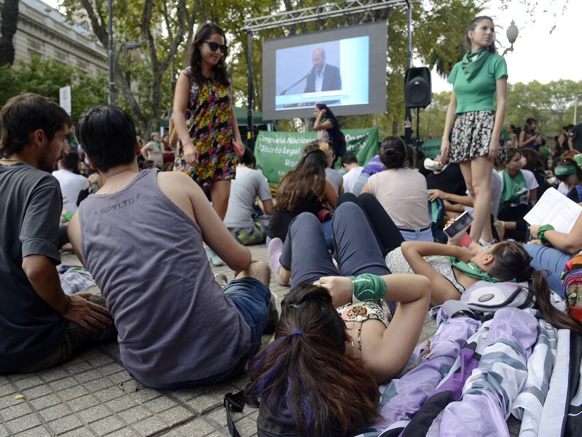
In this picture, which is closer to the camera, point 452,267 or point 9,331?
point 9,331

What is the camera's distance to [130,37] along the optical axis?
1971cm

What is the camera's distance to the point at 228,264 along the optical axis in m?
2.32

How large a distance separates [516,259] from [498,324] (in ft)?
2.37

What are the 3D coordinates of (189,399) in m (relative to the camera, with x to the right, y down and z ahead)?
(-0.47, 0.83, 2.09)

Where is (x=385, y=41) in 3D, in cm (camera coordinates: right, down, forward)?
(225, -425, 1107)

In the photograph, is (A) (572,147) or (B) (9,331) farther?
(A) (572,147)

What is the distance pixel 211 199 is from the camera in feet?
15.1

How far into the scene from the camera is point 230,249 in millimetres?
2171

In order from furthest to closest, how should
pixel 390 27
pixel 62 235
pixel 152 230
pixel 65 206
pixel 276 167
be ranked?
pixel 390 27 → pixel 276 167 → pixel 65 206 → pixel 62 235 → pixel 152 230

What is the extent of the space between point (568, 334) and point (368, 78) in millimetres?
9685

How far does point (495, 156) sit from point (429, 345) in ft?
8.44

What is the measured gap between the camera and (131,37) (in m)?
19.7

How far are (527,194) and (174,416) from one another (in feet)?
17.5

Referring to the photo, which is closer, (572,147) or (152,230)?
(152,230)

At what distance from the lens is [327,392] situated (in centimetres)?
146

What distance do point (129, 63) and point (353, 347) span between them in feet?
95.5

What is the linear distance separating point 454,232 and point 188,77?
2.64 meters

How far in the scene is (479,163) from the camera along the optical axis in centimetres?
449

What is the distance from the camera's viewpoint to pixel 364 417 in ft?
5.16

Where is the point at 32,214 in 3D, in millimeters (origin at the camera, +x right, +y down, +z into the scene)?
(-1198, -20, 2092)

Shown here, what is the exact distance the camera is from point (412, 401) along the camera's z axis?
1830mm

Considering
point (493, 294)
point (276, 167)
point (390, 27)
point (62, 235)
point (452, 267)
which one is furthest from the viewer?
point (390, 27)
